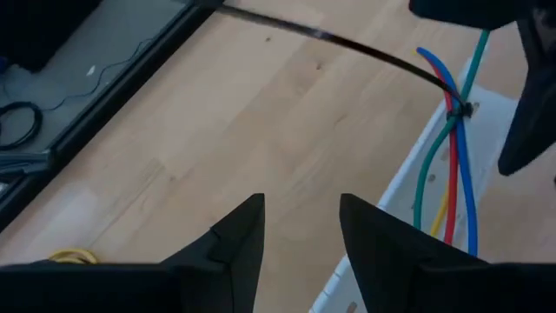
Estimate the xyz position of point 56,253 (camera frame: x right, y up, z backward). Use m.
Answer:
(-0.225, -0.095, -0.280)

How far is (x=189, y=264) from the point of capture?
5.7 cm

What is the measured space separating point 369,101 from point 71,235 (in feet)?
1.07

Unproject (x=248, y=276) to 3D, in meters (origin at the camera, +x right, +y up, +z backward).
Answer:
(-0.009, -0.032, -0.077)

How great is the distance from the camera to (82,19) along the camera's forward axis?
5.435 ft

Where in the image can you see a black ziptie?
(459, 109)

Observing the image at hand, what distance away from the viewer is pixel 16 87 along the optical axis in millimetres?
1588

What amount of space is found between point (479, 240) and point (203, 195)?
0.23 m

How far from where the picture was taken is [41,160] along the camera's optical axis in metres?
0.29

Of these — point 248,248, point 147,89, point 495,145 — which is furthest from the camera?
point 147,89

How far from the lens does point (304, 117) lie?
273 mm

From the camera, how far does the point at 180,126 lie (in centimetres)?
30.0

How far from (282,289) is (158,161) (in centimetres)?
17.7

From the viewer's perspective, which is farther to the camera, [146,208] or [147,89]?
[147,89]

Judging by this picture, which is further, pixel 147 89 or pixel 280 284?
pixel 147 89

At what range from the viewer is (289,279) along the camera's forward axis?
0.755 feet

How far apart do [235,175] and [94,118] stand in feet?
0.60

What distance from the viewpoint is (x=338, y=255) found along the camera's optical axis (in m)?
0.23

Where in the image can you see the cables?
(452, 165)
